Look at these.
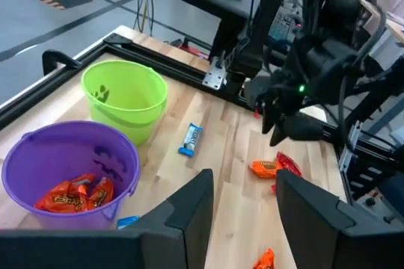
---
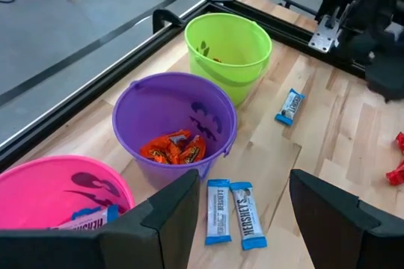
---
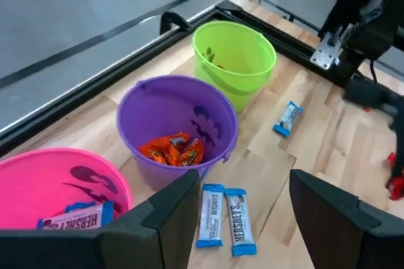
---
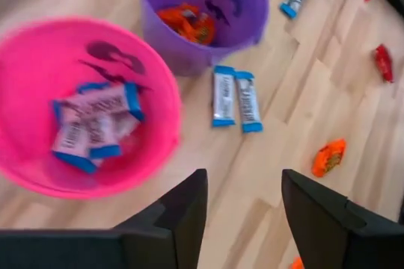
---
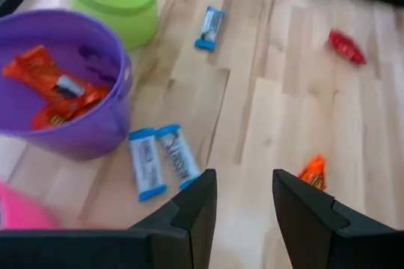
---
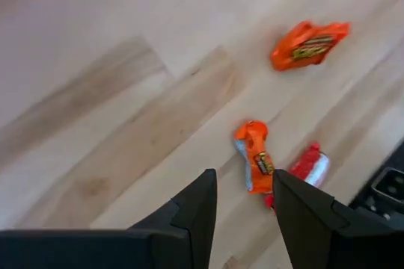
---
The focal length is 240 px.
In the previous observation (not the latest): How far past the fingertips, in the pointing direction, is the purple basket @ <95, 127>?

12.9 centimeters

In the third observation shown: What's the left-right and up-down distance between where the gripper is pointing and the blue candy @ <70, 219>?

left 18.9 centimeters and down 13.1 centimeters

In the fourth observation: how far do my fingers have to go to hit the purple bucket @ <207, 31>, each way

left 3.4 centimeters, up 7.9 centimeters and forward 27.6 centimeters

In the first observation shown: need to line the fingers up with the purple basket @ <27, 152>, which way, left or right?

left

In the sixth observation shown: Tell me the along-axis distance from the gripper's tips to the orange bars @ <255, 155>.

10.0 centimeters

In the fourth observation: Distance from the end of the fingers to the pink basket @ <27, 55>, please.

20.7 centimeters

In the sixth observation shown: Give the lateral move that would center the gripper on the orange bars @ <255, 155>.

right 1.8 centimeters

